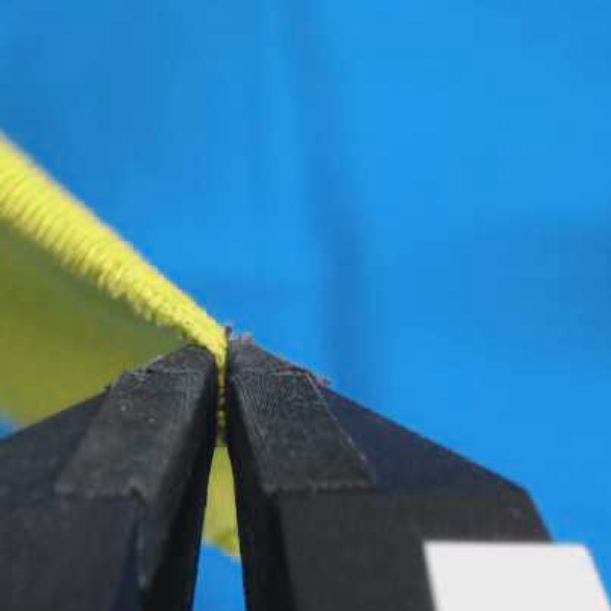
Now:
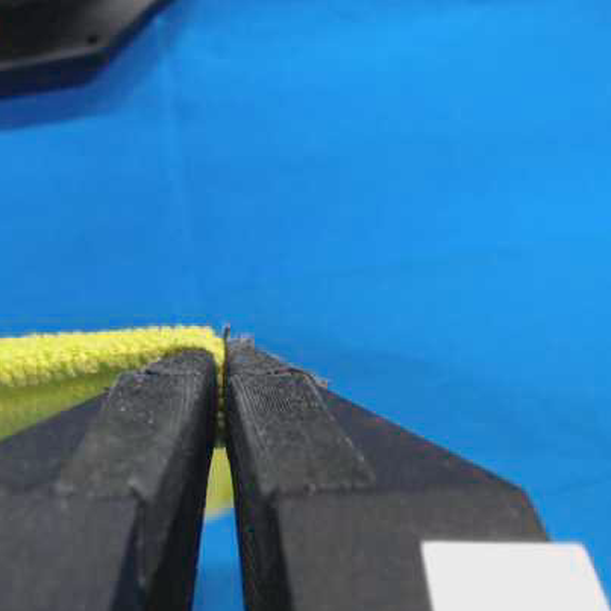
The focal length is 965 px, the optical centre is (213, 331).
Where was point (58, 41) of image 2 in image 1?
out of view
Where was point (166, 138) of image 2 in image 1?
out of view
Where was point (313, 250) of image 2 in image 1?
out of view
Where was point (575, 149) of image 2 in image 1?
out of view
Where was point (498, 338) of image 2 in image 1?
[519, 15]
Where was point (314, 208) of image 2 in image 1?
out of view
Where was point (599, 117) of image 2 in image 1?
out of view
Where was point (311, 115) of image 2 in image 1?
out of view
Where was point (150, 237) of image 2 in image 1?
out of view
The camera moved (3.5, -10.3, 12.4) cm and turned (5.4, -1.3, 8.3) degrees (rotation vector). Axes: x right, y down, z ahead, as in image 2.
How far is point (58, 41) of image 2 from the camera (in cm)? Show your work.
In image 1: out of view, so can't triangulate
Depth ~ 31.9 cm
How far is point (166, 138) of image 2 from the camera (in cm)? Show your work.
In image 1: out of view, so can't triangulate
Depth ~ 30.3 cm
